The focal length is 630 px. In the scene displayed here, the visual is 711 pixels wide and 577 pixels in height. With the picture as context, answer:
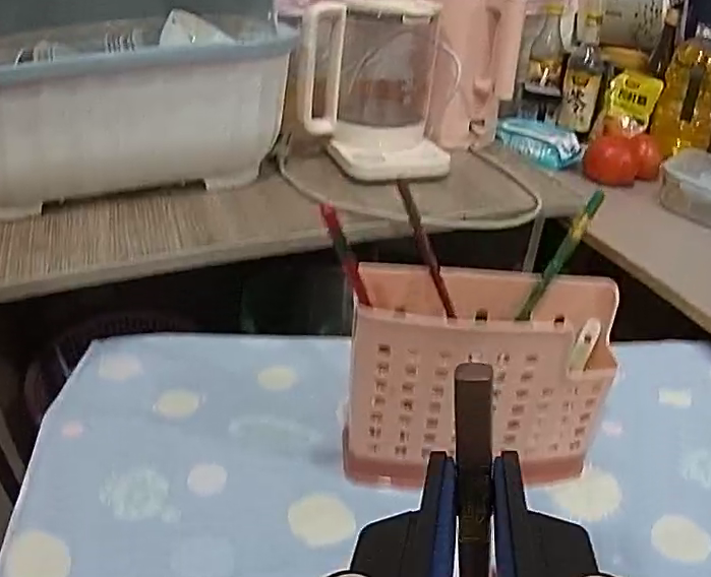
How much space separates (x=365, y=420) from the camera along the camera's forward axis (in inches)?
16.28

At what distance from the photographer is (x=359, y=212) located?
0.686 meters

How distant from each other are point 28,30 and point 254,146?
377 millimetres

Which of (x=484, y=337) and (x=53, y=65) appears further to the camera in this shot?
(x=53, y=65)

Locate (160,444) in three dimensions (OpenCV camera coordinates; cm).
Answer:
(-15.2, 11.6, 45.4)

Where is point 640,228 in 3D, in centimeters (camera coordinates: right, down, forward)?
(38.5, -8.5, 78.8)

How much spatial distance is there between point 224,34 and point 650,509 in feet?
2.408

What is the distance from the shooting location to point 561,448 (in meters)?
0.431

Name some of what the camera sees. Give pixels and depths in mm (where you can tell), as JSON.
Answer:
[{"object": "cluttered counter", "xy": [117, 242], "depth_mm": 602}, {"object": "dark brown chopstick", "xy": [473, 420]}, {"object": "table", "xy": [147, 541], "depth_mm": 377}]

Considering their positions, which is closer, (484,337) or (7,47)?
(484,337)

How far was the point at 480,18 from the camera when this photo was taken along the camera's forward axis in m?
0.794

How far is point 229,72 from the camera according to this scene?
0.618 m

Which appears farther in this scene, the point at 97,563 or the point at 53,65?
the point at 53,65

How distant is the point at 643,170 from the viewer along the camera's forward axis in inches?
36.43

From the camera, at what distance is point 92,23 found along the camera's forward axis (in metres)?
0.742

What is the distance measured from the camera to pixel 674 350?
60.3cm

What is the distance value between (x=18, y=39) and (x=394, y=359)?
690mm

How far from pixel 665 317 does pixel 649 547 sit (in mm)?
368
